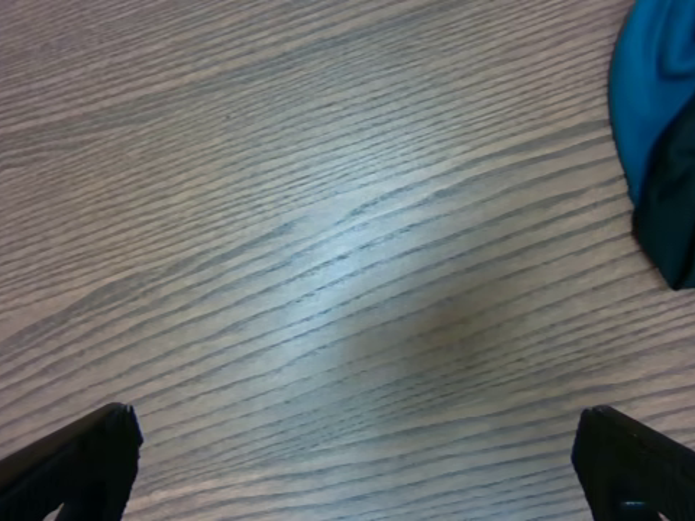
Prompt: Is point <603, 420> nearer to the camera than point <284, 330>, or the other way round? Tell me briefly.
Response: Point <603, 420> is nearer.

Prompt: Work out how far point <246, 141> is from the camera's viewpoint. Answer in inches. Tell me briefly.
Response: It's roughly 10.1 in from the lens.

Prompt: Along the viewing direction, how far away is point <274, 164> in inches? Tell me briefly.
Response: Looks like 10.0 in.

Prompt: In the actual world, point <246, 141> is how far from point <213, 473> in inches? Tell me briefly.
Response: Approximately 7.2 in.

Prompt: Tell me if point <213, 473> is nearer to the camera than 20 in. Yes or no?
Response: yes

